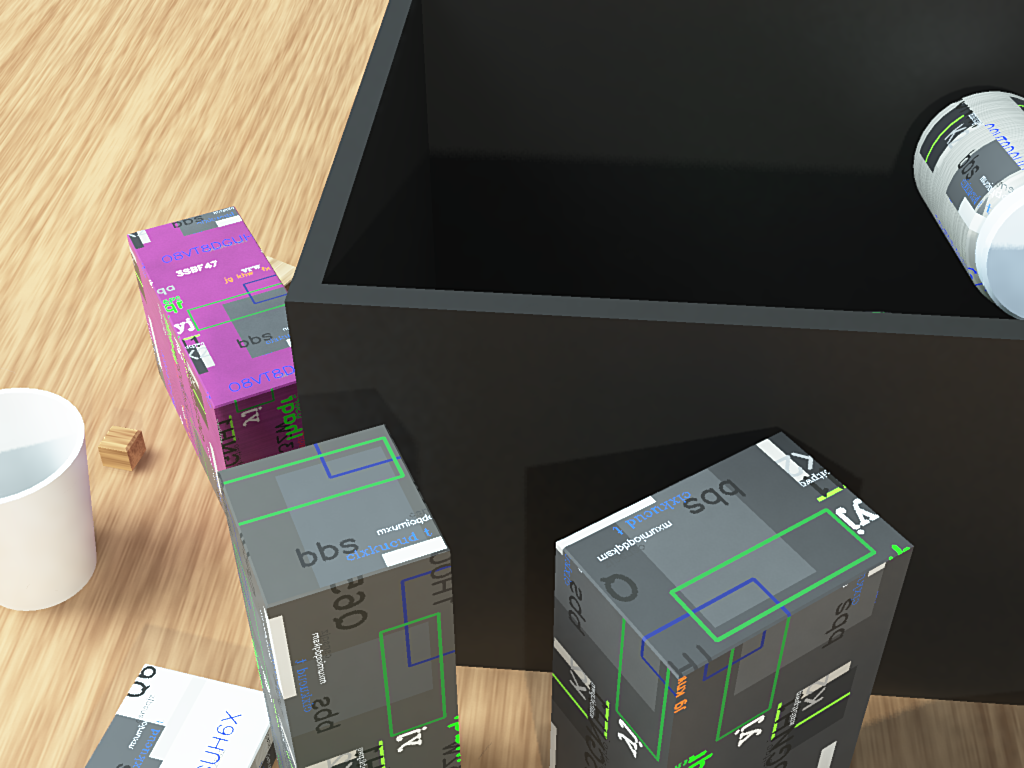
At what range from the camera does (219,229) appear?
747 millimetres

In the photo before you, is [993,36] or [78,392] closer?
[993,36]

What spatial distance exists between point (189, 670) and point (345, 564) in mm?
243

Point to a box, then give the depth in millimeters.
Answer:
(220, 338), 676 millimeters

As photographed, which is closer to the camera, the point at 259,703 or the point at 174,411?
the point at 259,703

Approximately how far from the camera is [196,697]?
23.89 inches

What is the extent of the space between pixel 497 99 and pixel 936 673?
390 mm

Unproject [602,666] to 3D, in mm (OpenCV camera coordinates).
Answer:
(33, 102, 487)

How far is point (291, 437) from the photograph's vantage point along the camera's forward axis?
0.67m

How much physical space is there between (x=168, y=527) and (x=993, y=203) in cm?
44.8

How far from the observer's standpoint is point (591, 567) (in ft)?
1.55

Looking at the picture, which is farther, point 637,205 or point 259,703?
point 637,205

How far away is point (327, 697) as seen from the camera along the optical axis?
47.2 cm

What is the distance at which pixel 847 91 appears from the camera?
0.75 meters

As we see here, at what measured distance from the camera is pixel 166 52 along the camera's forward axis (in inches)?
44.10

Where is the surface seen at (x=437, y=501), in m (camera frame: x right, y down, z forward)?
(-0.032, 0.050, 0.576)

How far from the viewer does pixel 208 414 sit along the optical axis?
0.66 metres

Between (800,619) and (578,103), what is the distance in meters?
0.39
